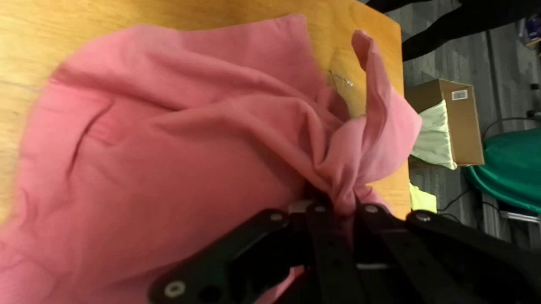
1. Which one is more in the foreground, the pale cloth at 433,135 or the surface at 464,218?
the pale cloth at 433,135
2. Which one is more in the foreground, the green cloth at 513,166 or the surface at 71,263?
the surface at 71,263
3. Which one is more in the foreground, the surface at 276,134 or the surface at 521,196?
the surface at 276,134
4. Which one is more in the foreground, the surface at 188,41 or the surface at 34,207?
the surface at 34,207
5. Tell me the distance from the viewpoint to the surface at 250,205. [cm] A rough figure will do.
18 cm
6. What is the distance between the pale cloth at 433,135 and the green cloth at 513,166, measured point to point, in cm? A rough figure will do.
57 cm
